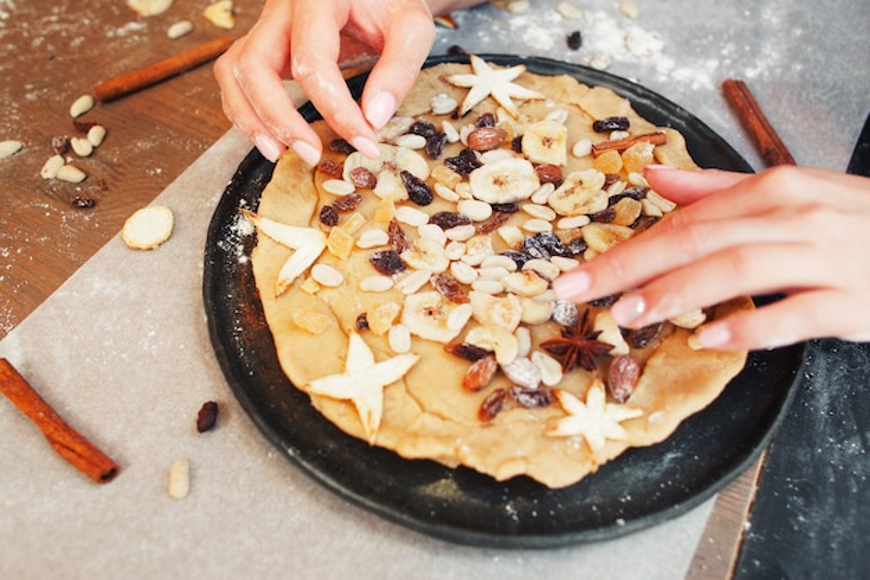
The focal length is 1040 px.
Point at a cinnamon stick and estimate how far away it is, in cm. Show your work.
Location: (161, 70)
Opposite edges: (96, 95), (232, 41)
Apparent span = √((232 − 96)² + (95 − 41)²) = 146 px
Actual span ≈ 9.0 cm
Depth = focal length × actual span / apparent span = 1040 × 9.0 / 146 = 64.1 cm
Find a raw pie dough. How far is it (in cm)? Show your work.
Location: (439, 373)
Opposite edges: (260, 202), (677, 423)
Apparent span = √((677 − 260)² + (423 − 202)²) = 472 px
Actual span ≈ 20.8 cm
Depth = focal length × actual span / apparent span = 1040 × 20.8 / 472 = 45.8 cm
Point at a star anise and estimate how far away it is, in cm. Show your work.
Location: (577, 345)
Opposite edges: (546, 351), (610, 344)
Apparent span = √((610 − 546)² + (351 − 344)²) = 64 px
Actual span ≈ 2.9 cm
Depth = focal length × actual span / apparent span = 1040 × 2.9 / 64 = 47.1 cm
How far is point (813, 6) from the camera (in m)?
0.70
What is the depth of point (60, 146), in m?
0.60
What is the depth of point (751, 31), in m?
0.71
